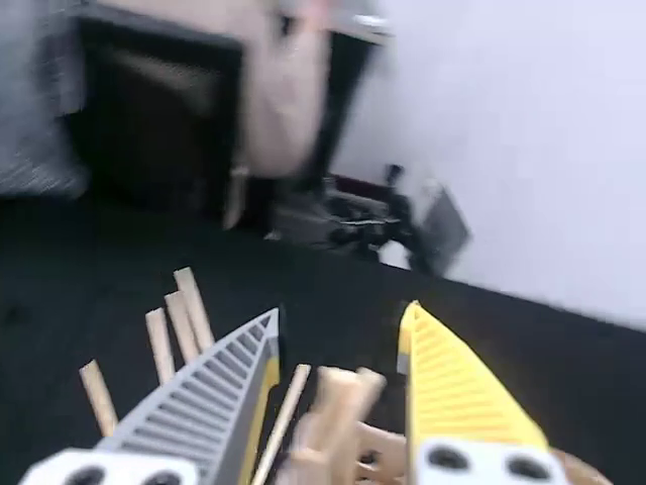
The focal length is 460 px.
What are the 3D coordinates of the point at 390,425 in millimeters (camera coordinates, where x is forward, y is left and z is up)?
(397, -67, -163)

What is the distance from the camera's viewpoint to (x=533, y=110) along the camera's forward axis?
1.03m

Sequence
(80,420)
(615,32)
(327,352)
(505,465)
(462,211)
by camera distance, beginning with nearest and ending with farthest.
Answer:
(505,465) < (80,420) < (327,352) < (615,32) < (462,211)

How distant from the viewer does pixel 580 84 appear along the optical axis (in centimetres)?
92.0

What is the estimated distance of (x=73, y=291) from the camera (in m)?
0.39

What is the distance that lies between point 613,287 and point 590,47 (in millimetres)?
469

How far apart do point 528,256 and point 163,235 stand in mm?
836

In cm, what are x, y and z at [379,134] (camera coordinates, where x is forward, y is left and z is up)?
(150.0, -21.9, 33.2)

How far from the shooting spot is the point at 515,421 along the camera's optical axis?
0.08 meters

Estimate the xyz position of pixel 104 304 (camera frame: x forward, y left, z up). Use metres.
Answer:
(0.387, 0.174, -0.057)

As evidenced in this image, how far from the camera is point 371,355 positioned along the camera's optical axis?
0.44m

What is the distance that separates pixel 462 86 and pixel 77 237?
1127 mm

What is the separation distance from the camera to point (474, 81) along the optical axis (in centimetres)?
122.2

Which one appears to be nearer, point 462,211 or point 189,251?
point 189,251

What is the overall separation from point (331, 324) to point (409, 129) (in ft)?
3.70

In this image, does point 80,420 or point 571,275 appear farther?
point 571,275

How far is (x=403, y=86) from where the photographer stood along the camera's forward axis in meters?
1.40

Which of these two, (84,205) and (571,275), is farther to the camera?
(571,275)

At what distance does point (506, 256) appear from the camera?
3.545 feet

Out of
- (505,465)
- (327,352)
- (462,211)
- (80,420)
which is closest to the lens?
(505,465)

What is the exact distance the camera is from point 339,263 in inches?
20.25

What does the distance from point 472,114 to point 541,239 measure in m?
0.41

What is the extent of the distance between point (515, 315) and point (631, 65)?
0.58 metres
